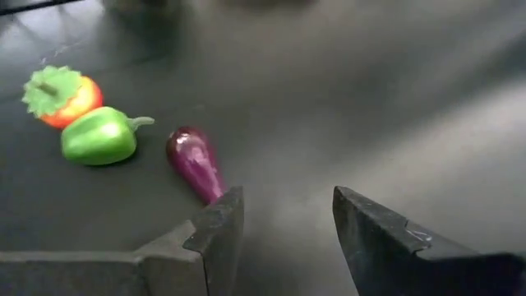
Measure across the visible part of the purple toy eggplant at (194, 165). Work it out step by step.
Real size ≈ 2.2 cm
Edge pixels: (182, 176), (212, 152)
Apparent size = sqrt((212 - 182)^2 + (176 - 152)^2) = 38 px
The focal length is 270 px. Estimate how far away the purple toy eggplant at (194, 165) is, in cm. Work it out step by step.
Distance from the camera = focal length * real size / apparent size = 270 * 2.2 / 38 = 15.6 cm
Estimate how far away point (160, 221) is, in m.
0.16
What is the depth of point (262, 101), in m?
0.20
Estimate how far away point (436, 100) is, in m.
0.23
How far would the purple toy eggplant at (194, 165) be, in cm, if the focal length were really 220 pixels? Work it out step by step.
Distance from the camera = focal length * real size / apparent size = 220 * 2.2 / 38 = 12.7 cm
